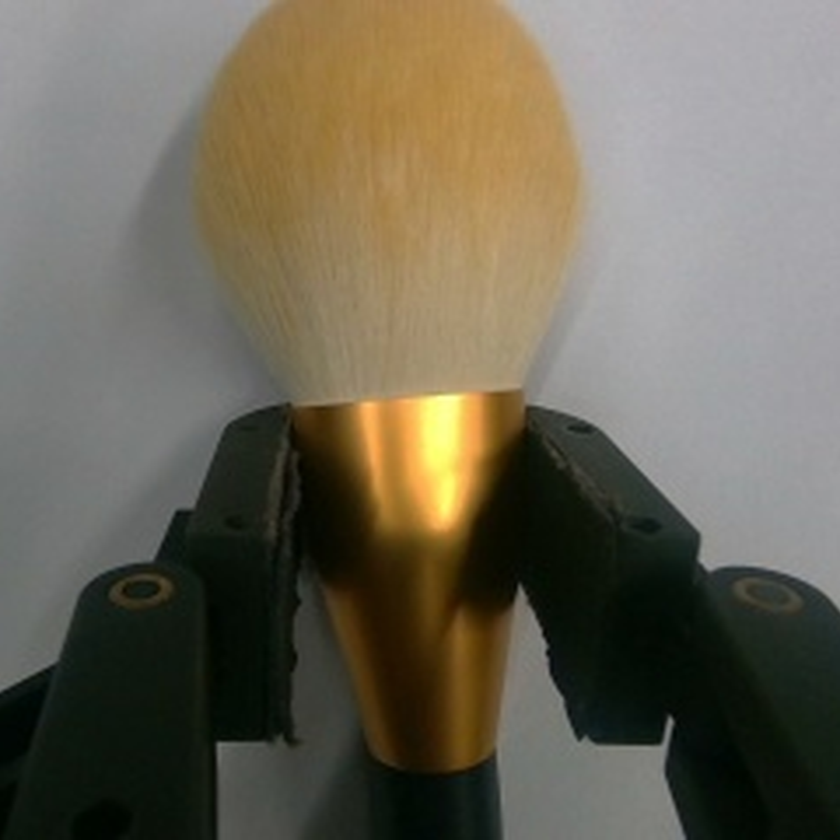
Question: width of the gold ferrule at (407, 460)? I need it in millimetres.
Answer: 21 millimetres

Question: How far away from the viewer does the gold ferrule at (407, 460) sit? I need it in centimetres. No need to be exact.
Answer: 8 centimetres

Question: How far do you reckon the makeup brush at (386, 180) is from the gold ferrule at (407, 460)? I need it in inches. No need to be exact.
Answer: 1 inch

